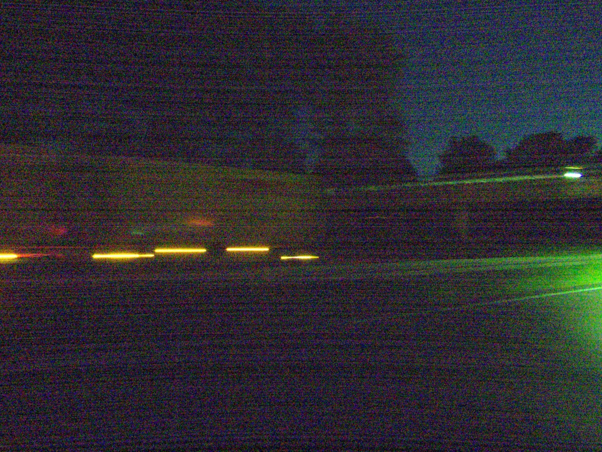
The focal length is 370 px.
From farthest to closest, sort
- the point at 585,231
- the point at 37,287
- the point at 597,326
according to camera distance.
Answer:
1. the point at 585,231
2. the point at 597,326
3. the point at 37,287

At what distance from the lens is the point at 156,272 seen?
5.37 m

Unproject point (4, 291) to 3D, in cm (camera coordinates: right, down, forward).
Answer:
(-367, 78, 456)

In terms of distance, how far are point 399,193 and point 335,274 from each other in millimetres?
30072

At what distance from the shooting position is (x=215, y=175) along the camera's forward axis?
540 inches

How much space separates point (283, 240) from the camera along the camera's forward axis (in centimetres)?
1515

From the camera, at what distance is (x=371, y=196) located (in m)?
32.9

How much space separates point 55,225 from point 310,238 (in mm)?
9157

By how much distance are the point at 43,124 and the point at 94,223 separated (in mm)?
7883

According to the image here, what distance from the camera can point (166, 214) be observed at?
12.8 metres

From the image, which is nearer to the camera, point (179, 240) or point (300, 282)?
point (300, 282)

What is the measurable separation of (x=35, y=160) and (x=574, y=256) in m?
16.6

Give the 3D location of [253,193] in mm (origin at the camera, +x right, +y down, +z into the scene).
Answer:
(-1886, -1215, 14479)

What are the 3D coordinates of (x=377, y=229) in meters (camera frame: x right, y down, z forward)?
(10.46, 0.46, 51.00)

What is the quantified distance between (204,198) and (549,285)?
11.0 metres

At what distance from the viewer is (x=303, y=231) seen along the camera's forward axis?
15.7 metres

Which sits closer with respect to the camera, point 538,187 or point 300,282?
point 300,282

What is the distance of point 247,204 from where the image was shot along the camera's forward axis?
1437 cm

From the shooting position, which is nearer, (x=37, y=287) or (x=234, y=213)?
(x=37, y=287)

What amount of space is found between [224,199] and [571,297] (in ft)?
35.5

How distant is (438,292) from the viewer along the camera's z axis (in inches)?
302

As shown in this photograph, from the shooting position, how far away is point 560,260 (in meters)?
11.1

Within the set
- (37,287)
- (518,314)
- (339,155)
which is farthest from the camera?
(339,155)
